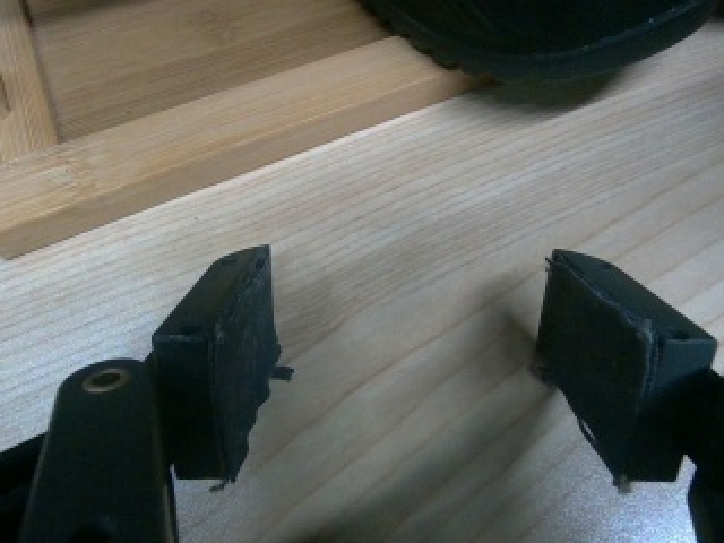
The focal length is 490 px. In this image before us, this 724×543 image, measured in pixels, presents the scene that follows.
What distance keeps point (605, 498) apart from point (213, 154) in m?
0.113

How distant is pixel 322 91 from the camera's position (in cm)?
12.9

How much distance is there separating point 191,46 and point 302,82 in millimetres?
41

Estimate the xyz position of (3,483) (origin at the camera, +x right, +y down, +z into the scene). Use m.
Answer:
(-0.043, 0.025, 0.058)

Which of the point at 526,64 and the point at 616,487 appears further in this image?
the point at 526,64

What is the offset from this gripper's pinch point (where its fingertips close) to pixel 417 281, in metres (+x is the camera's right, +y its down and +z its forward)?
(0.003, -0.005, 0.001)

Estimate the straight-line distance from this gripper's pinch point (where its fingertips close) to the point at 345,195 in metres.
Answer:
0.033

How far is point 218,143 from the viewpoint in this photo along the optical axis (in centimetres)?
12.1

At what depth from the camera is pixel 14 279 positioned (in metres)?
0.114

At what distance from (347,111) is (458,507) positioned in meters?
0.096

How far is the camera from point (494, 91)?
145 millimetres

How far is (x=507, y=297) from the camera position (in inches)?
4.43

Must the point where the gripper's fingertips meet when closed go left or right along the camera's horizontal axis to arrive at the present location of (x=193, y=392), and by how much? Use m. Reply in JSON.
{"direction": "left", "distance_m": 0.033}

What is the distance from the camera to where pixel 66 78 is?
0.138m

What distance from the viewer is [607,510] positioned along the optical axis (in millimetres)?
91

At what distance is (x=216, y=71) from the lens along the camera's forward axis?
14.0 cm

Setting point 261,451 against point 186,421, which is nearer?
point 186,421

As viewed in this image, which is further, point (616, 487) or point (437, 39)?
point (437, 39)

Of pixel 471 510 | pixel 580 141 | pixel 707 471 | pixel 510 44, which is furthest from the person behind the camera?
pixel 580 141

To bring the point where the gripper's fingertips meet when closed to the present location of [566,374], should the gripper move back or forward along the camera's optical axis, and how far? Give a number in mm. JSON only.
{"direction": "back", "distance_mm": 29}

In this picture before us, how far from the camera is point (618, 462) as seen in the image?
70mm

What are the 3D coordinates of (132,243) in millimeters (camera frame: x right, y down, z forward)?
(-55, -7, 119)

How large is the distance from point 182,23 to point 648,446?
0.161 metres

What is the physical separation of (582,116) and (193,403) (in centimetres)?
12.9

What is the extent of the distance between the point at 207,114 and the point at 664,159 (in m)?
0.122

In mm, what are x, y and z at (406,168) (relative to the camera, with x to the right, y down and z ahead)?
(12, -27, 131)

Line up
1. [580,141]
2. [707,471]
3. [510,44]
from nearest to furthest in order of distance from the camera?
[707,471], [510,44], [580,141]
